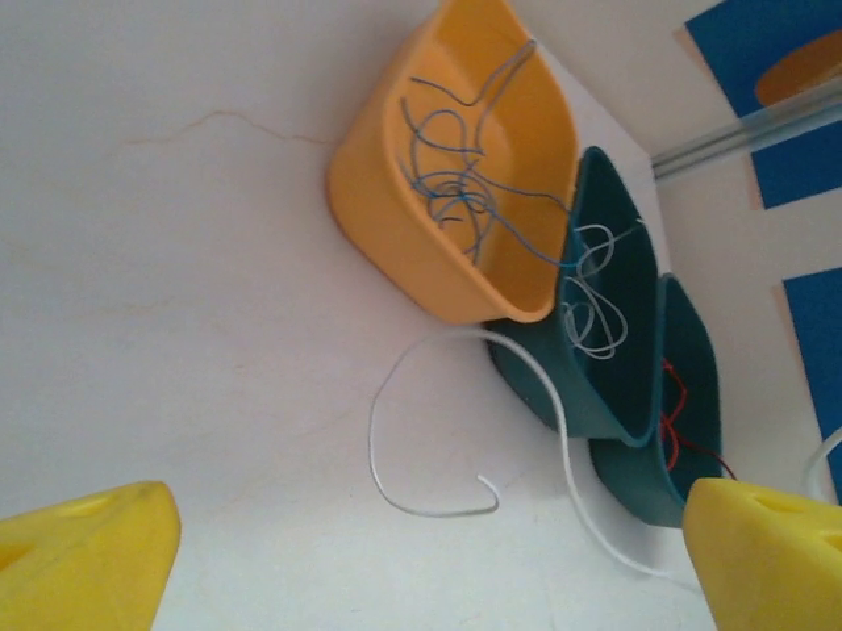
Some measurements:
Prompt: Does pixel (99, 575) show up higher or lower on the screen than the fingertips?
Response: lower

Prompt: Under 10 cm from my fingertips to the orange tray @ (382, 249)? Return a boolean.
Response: false

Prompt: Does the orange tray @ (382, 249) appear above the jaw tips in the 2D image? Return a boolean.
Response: true

